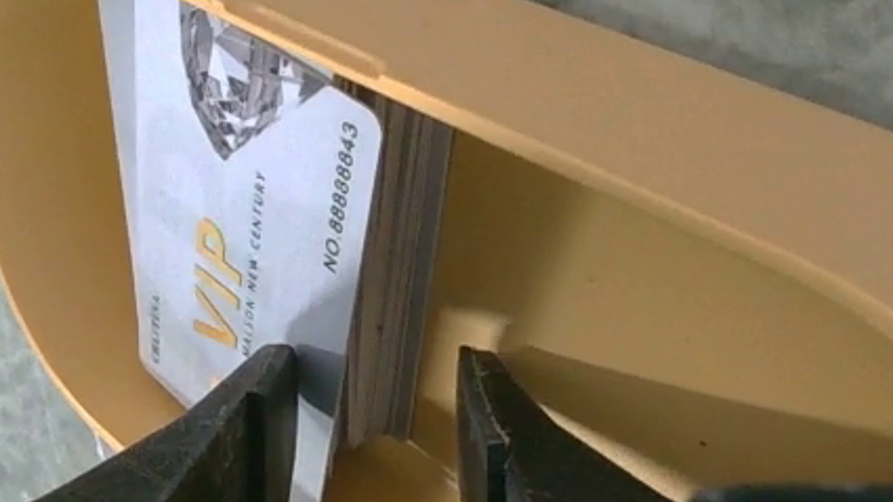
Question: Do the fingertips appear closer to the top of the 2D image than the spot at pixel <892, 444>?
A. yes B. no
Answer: A

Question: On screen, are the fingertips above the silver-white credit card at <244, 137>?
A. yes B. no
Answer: B

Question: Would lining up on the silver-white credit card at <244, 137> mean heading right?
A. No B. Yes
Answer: A

